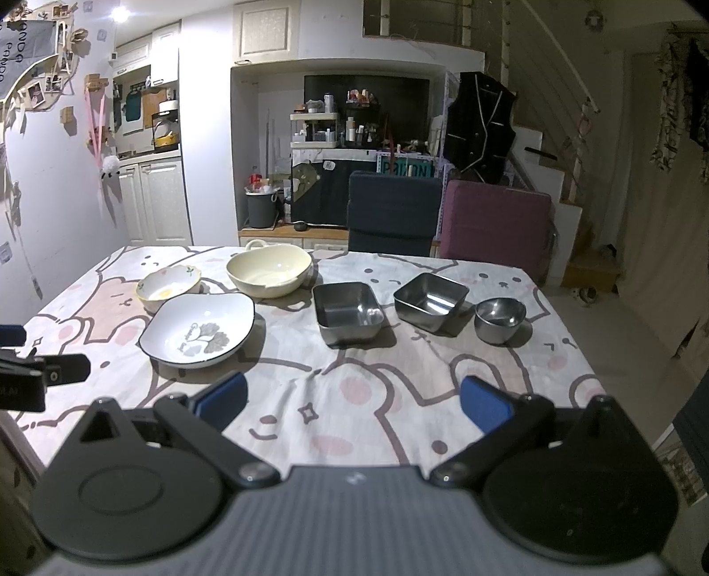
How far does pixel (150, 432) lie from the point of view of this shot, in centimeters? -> About 7.5 cm from the camera.
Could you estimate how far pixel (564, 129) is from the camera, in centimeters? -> Maybe 174.6 cm.
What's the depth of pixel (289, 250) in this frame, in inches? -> Maybe 28.2 in.
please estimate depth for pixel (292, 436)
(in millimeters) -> That's 366 mm.
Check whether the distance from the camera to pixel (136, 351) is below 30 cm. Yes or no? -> no
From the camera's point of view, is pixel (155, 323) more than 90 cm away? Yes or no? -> no
